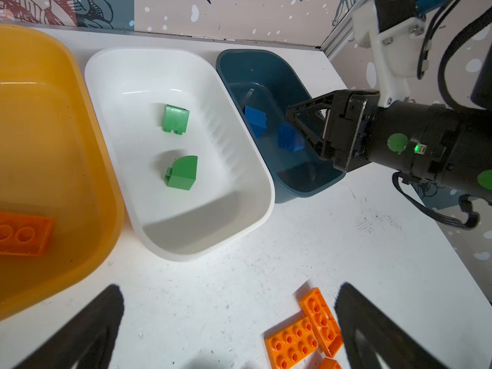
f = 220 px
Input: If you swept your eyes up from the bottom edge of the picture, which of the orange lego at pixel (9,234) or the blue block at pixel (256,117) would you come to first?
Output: the orange lego
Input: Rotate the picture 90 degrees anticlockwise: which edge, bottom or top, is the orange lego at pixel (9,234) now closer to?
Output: bottom
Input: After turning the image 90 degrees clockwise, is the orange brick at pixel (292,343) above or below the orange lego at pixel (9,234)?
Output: below
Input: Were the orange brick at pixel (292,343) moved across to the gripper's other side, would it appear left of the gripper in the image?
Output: yes
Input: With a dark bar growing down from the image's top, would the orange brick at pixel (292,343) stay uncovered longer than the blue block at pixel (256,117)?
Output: yes
